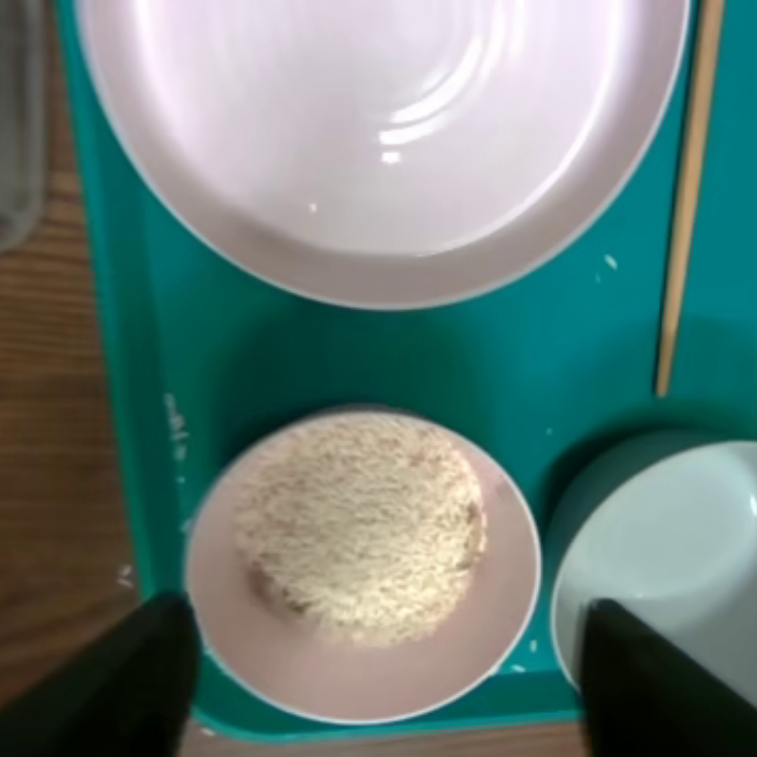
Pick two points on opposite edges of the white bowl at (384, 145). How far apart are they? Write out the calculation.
Physical size: about 16.8 cm
Edge pixels: (128, 153), (643, 153)
Size in the image = 643 - 128 = 515 px
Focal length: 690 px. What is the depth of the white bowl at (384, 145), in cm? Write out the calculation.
Distance from the camera = focal length * physical size / size in the image = 690 * 16.8 / 515 = 22.5 cm
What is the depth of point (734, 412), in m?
0.279
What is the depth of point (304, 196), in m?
0.240
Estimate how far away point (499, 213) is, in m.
0.245
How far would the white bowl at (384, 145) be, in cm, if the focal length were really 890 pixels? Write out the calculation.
Distance from the camera = focal length * physical size / size in the image = 890 * 16.8 / 515 = 29.0 cm
